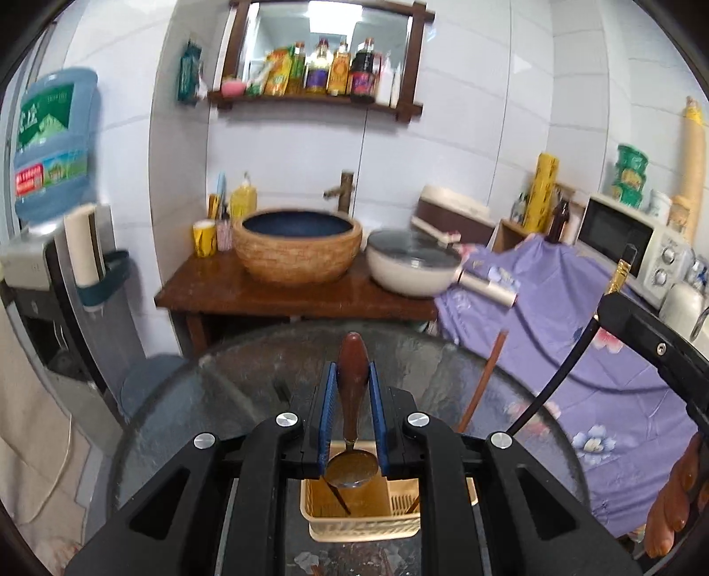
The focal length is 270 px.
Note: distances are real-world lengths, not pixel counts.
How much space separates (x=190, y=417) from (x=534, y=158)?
1.55 meters

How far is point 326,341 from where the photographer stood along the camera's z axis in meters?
0.57

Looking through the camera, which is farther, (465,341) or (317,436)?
(465,341)

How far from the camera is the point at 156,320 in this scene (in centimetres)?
70.8

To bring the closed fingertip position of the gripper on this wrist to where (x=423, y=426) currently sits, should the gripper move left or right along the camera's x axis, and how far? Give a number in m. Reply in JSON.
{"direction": "right", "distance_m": 0.021}

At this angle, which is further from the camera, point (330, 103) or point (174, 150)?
point (330, 103)

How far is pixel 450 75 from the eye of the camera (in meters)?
0.76

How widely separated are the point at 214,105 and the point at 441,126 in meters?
0.88

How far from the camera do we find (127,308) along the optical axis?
0.66 m

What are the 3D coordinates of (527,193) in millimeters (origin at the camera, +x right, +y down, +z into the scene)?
(828, -498, 1034)

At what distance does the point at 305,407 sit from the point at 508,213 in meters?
1.35

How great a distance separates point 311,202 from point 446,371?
2.573 ft

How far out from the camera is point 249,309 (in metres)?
0.65

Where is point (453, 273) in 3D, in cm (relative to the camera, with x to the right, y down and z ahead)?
(27.0, -6.8, 70.9)

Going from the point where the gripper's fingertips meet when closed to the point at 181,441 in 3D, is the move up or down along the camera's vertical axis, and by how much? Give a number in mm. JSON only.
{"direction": "down", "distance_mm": 179}

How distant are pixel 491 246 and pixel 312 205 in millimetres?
860

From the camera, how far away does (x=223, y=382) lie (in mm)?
422

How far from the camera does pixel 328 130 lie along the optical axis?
2.819 feet

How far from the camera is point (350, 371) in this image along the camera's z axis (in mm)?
113

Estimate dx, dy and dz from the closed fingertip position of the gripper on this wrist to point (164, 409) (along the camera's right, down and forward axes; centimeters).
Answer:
(-31.2, 14.9, 20.9)

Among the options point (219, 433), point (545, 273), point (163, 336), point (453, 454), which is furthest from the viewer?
point (545, 273)

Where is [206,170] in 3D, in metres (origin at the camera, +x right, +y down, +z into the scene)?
(-0.570, -0.490, 0.852)

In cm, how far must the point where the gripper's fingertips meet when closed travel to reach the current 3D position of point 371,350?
43.5

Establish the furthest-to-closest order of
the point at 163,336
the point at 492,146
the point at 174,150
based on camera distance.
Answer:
the point at 492,146 → the point at 163,336 → the point at 174,150

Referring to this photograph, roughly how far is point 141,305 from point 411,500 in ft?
2.89

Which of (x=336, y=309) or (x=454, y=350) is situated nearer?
(x=454, y=350)

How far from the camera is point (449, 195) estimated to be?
84.1 centimetres
